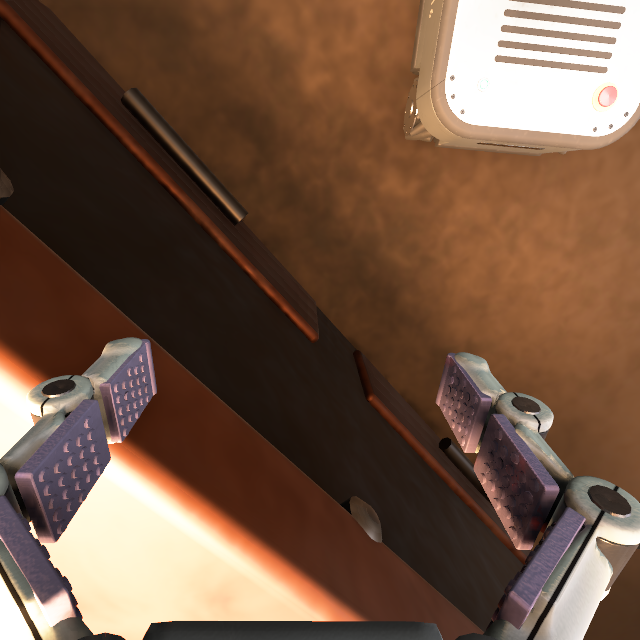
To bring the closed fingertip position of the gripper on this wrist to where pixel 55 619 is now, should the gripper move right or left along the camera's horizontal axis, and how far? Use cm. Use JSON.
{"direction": "left", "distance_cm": 3.4}

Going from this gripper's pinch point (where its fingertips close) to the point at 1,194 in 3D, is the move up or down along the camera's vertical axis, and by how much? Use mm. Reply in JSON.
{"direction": "up", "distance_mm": 78}

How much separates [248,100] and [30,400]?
3.138 feet

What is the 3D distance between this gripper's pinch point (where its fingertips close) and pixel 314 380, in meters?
0.452

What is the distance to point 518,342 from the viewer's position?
113.1 centimetres

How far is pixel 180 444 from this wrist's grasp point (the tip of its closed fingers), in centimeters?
6.8

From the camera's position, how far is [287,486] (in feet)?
0.676

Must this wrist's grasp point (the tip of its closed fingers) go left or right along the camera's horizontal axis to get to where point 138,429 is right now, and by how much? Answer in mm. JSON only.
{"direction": "left", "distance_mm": 65}

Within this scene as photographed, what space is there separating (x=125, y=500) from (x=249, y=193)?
90.7cm

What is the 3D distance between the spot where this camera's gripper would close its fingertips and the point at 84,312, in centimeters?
10.5

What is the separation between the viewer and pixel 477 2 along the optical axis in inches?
24.65

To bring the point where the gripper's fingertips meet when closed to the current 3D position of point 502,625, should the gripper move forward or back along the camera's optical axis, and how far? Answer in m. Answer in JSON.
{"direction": "back", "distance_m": 0.075}

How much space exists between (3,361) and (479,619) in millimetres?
615

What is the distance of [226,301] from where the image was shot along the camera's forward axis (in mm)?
505

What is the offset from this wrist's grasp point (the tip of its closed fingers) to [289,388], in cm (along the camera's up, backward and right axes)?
(-7.0, -34.5, -3.3)

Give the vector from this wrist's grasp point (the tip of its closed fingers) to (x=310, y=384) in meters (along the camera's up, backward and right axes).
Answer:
(-0.078, -0.419, -0.007)

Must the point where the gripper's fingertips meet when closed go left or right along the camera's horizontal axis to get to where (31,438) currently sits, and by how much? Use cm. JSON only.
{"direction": "left", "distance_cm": 5.9}

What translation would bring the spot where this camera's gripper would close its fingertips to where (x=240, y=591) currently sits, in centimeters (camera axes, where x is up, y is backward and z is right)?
(-9.9, -2.3, -2.7)

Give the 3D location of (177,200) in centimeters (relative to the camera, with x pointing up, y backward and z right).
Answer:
(19.7, -61.3, -23.5)

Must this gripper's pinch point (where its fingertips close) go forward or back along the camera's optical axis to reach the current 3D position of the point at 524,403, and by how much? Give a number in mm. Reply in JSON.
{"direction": "back", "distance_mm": 30}
